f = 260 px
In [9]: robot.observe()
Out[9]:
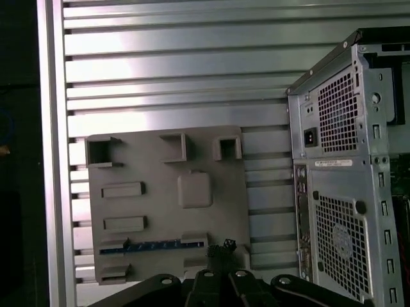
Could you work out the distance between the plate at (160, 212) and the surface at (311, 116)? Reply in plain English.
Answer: 9.3 in or so.
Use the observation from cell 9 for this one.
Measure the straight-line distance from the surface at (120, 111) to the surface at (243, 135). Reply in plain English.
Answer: That's roughly 7.0 in.
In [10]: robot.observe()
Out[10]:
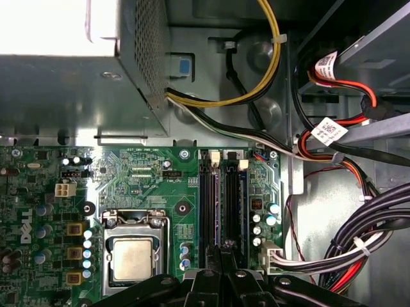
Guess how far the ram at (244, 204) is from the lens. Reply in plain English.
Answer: 7.3 in from the camera.
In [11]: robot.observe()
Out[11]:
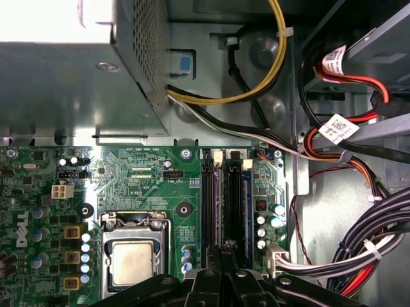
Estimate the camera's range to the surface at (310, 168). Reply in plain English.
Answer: Its depth is about 8.5 in.
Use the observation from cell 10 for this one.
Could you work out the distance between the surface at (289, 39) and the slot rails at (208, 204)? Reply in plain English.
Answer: Somewhere around 6.3 in.
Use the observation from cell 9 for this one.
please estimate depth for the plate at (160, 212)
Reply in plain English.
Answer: The plate at (160, 212) sits about 13.8 in away.
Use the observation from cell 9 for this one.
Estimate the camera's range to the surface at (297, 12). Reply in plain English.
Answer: Maybe 14.6 in.
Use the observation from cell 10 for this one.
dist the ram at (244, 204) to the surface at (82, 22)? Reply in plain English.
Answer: That's roughly 5.9 in.
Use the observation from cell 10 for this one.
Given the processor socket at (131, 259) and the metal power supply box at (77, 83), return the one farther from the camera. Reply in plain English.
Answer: It's the processor socket.
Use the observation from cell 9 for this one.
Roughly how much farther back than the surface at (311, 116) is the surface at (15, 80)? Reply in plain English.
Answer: 32.5 in, approximately.
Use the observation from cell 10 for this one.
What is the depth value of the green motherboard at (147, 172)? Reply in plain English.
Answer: 8.0 in.
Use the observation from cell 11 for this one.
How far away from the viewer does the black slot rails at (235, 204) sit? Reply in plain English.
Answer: The camera is 7.2 in from the black slot rails at (235, 204).
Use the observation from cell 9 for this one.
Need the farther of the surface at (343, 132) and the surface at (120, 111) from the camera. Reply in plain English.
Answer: My answer is the surface at (120, 111).
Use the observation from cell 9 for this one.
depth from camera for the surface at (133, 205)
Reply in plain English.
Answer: Maybe 13.8 in.
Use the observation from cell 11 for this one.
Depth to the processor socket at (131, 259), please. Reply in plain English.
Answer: It's 7.3 in away.
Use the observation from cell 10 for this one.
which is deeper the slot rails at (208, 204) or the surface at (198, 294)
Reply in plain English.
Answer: the slot rails at (208, 204)
